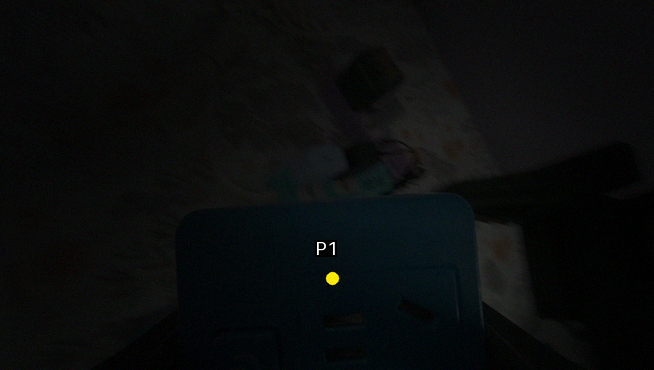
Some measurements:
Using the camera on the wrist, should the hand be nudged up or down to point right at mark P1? Up.
